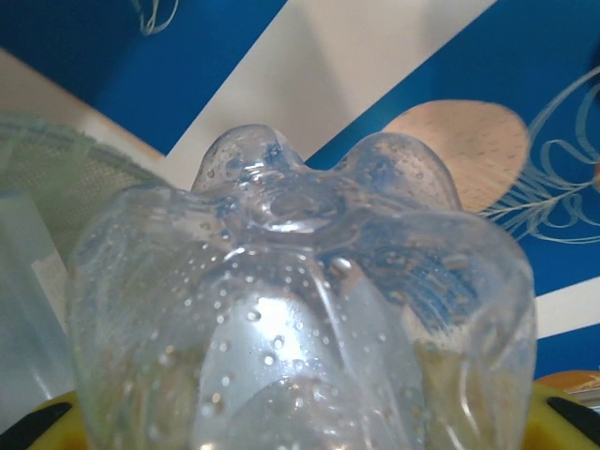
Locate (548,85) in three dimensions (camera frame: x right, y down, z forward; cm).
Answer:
(22.8, -12.8, 33.5)

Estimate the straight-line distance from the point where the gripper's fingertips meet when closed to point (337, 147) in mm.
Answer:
342

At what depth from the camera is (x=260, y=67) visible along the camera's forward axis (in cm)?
35.5

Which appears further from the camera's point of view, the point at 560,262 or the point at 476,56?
the point at 560,262

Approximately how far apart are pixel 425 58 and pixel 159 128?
29.1 cm

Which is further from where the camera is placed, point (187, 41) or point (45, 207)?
point (187, 41)

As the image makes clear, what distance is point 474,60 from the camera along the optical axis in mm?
327

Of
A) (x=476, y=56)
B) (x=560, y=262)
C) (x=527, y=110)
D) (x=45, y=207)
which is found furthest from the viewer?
(x=560, y=262)

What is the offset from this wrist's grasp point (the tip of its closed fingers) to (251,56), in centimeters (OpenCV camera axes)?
(-4.8, -19.4, 25.5)

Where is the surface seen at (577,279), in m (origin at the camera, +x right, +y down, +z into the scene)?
(0.395, 0.079, 0.521)

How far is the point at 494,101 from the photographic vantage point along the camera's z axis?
35.2 cm

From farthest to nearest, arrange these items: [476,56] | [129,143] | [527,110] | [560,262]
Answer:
[560,262] → [129,143] → [527,110] → [476,56]

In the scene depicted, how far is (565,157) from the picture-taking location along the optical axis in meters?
0.386

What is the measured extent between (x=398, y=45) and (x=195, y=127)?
0.752ft

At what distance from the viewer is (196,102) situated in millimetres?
391

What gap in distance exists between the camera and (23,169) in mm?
202

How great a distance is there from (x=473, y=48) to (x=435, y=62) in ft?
0.107

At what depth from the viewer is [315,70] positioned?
1.151 ft

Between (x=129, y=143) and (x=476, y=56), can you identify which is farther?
(x=129, y=143)

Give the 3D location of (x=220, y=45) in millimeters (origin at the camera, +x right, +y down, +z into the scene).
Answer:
(-75, -168, 344)

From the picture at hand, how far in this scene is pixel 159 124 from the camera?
0.416 m

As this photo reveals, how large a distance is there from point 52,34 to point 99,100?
0.232 ft

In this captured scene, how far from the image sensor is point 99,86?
0.389m

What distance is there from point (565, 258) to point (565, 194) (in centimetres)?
12.1

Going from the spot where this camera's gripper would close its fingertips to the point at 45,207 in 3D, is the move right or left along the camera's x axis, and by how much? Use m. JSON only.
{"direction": "left", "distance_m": 0.162}

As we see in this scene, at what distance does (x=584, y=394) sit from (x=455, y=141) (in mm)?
722
